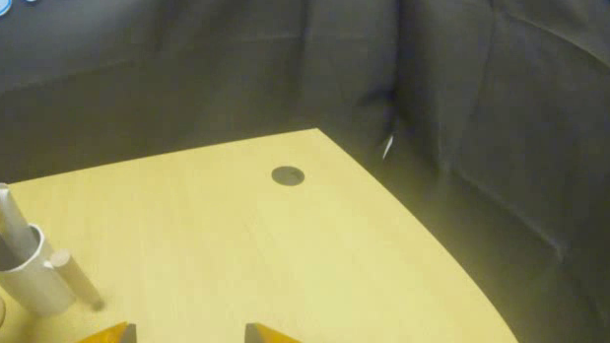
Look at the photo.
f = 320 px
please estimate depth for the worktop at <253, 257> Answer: It's 33.8 cm away.
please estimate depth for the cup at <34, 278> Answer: It's 19.1 cm away.
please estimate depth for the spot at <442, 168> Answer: It's 57.7 cm away.
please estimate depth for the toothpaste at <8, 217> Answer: It's 17.8 cm away.
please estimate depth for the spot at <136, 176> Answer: It's 43.9 cm away.
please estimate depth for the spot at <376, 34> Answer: It's 58.4 cm away.
